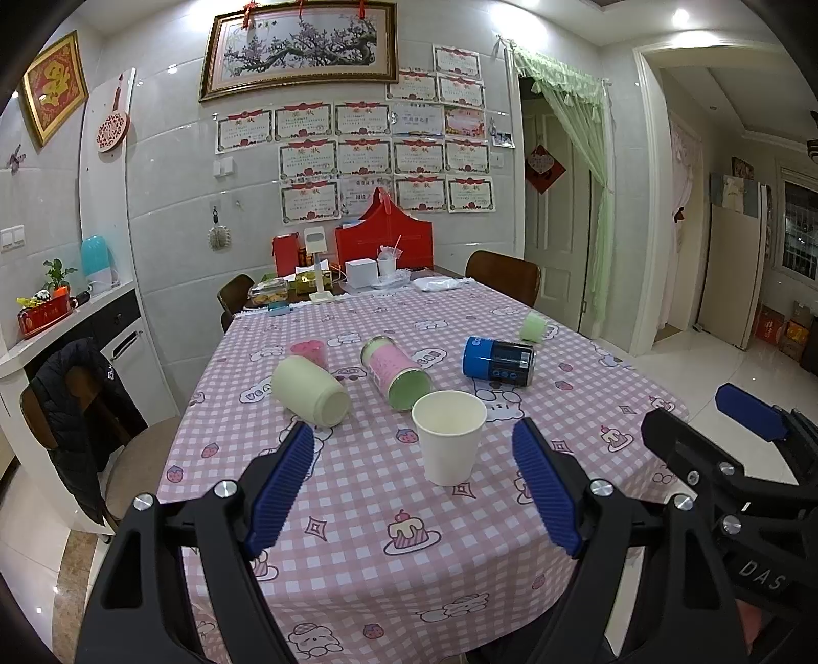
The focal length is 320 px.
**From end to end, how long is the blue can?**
0.111 m

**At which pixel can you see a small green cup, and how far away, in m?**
[532, 327], 0.601 m

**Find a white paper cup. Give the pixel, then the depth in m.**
[449, 437], 0.270 m

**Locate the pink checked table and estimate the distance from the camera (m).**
[389, 551], 0.240 m

